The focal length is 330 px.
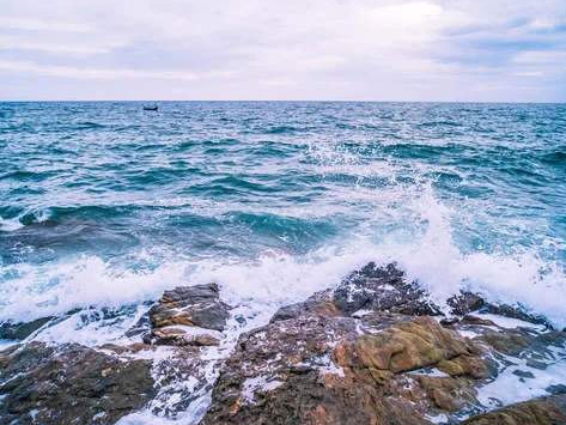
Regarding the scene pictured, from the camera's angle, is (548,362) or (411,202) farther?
(411,202)

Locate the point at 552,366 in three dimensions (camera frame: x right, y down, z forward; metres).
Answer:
(3.23, 1.86, 4.15)

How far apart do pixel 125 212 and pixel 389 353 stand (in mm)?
9433

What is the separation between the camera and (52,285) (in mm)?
6276

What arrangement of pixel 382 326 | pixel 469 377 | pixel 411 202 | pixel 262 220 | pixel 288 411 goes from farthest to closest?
pixel 411 202 > pixel 262 220 > pixel 382 326 > pixel 469 377 > pixel 288 411

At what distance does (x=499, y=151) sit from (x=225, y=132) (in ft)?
69.5

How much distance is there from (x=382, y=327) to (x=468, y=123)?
40.5m

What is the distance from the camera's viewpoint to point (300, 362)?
148 inches

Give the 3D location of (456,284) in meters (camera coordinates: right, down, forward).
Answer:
(3.12, 1.30, 6.12)

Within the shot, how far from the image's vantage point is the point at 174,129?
32.8 meters

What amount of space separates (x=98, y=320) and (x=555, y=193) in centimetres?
1641

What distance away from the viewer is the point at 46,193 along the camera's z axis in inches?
473

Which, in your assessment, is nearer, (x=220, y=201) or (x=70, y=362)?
(x=70, y=362)

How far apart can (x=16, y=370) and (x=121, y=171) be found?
43.8 ft

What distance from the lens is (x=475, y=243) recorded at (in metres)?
8.79

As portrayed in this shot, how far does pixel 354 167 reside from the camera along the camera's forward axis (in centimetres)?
1724

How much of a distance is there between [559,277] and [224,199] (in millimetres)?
9615

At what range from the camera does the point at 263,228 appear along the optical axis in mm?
9619

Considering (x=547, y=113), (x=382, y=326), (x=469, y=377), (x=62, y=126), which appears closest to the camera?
(x=469, y=377)

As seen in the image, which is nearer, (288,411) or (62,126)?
(288,411)

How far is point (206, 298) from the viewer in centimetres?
570

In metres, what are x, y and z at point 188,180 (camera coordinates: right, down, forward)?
(-4.33, -1.47, 14.69)

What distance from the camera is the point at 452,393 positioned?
352 cm
